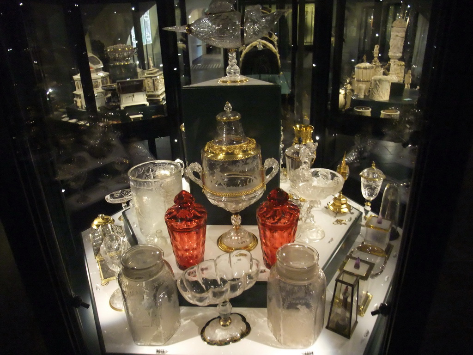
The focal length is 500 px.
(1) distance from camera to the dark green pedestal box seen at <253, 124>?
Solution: Somewhere near 130.2 centimeters.
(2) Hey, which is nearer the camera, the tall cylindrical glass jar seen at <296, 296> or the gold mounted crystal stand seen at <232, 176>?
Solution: The tall cylindrical glass jar is closest.
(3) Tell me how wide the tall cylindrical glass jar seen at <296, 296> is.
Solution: Approximately 12.2 centimeters.
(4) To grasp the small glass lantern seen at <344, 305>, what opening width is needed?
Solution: Somewhere near 6.0 centimeters.
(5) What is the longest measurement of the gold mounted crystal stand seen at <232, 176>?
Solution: I'd guess 36.0 centimeters.
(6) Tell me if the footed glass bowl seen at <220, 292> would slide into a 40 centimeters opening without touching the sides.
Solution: Yes.
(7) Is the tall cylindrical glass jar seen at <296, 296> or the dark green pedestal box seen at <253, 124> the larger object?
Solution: The dark green pedestal box is bigger.
